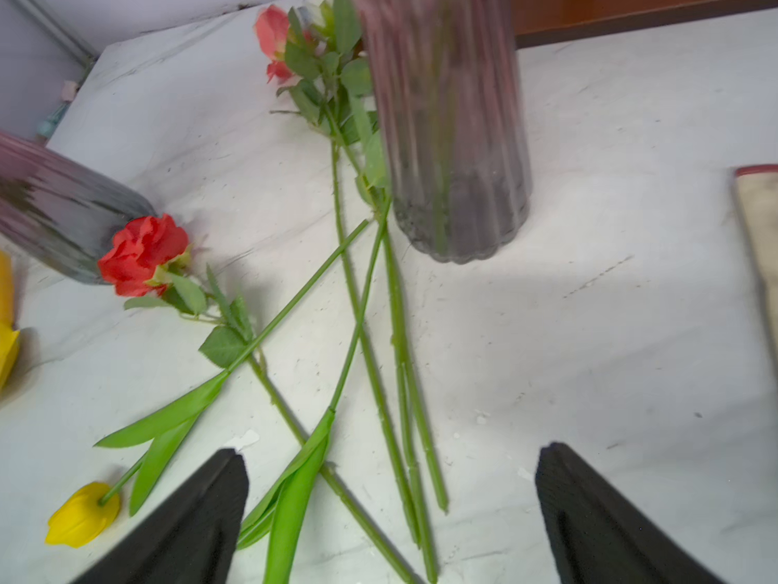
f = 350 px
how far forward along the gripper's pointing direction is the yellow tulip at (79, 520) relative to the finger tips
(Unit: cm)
Roughly 8.4 cm
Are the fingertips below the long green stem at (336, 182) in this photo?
Yes
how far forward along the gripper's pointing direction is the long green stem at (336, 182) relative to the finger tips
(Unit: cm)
Roughly 27.0 cm
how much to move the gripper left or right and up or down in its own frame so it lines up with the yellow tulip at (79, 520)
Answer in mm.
Left: 224 mm; down: 178 mm
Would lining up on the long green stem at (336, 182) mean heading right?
No
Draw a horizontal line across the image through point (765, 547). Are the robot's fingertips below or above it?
Above
